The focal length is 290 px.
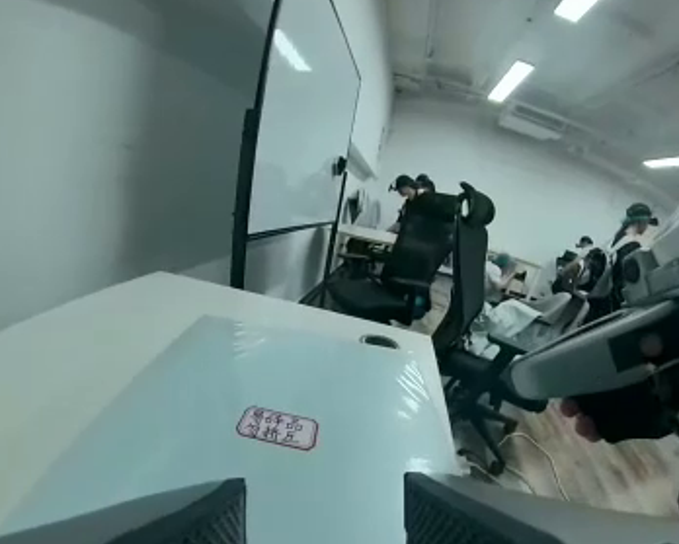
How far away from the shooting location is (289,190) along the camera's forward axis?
1016 millimetres

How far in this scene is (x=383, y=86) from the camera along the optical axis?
3516 mm

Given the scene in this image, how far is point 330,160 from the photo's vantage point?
1446 mm

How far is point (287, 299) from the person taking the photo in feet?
7.037

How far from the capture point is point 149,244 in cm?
79.3

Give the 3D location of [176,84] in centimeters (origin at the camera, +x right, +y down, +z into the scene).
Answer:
(-45.5, -56.8, 75.3)

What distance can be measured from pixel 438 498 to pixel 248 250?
1450 millimetres

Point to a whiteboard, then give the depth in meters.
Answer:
(299,98), 0.917 meters

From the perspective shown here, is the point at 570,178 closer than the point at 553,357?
No

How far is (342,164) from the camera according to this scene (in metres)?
1.579

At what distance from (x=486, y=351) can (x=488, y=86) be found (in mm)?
4381

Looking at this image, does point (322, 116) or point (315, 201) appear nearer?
point (322, 116)

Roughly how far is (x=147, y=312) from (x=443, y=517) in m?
0.488

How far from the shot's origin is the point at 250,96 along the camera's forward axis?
1144 millimetres

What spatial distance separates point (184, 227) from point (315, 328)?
2.363 ft

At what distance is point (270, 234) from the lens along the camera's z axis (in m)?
0.937

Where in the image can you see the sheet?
(299, 373)

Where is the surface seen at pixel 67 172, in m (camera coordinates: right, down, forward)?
(-0.572, -0.248, 0.497)

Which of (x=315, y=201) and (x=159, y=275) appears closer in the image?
(x=159, y=275)
